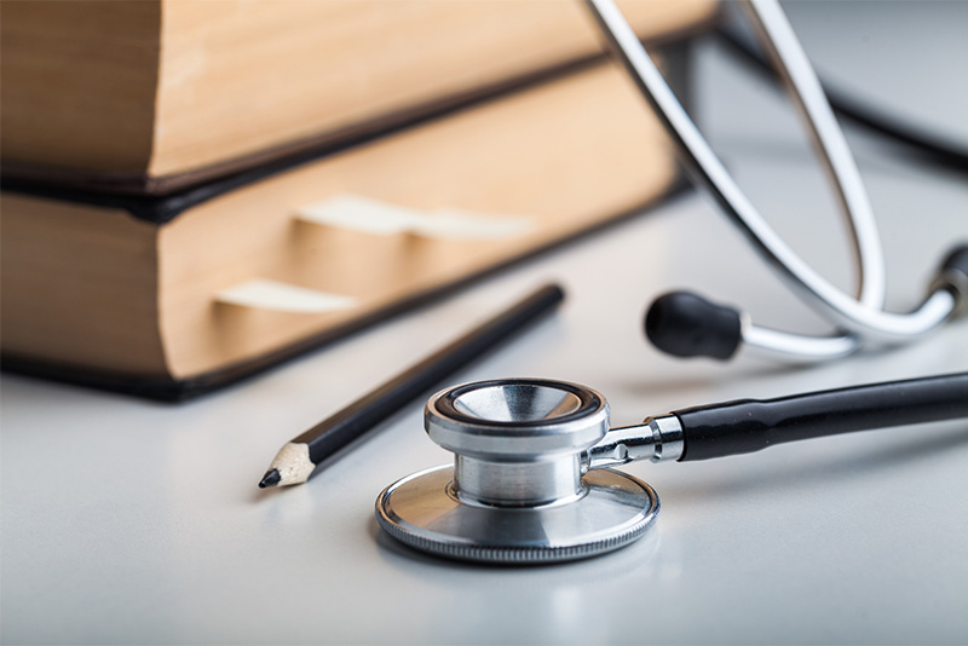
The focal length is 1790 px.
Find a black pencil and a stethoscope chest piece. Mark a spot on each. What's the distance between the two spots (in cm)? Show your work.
Black pencil: pixel (399, 391), depth ≈ 37.2 cm
Stethoscope chest piece: pixel (517, 478), depth ≈ 30.9 cm
Offset in the image plane ≈ 2.6 cm
Depth offset = 37.2 − 30.9 = 6.3 cm
Straight-line distance = √(offset in the image plane² + depth offset²) = √(2.6² + 6.3²) = 6.8 cm
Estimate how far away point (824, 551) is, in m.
0.314
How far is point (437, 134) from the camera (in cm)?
45.7
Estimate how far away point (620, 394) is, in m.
0.394
